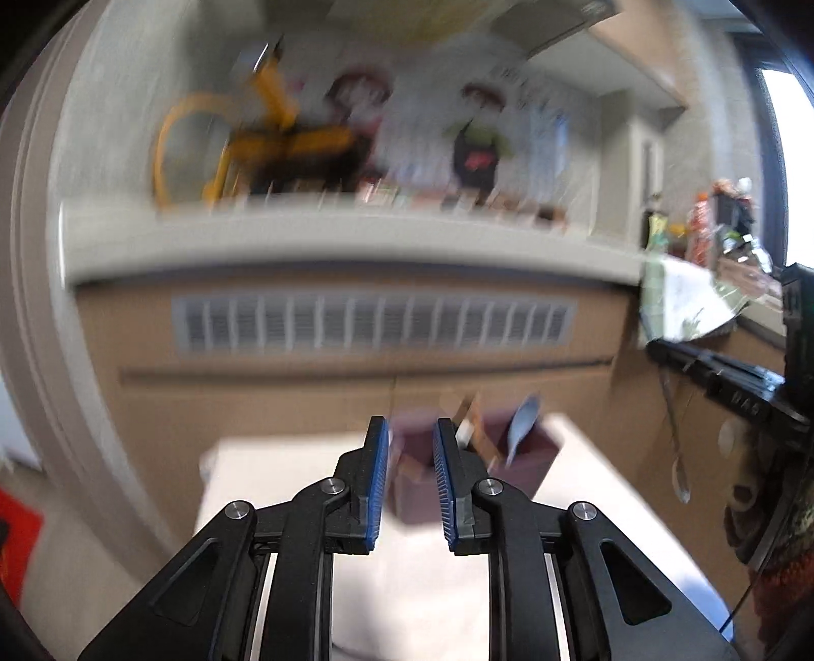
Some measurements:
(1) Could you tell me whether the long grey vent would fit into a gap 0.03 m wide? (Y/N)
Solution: N
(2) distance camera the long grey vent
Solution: 0.356 m
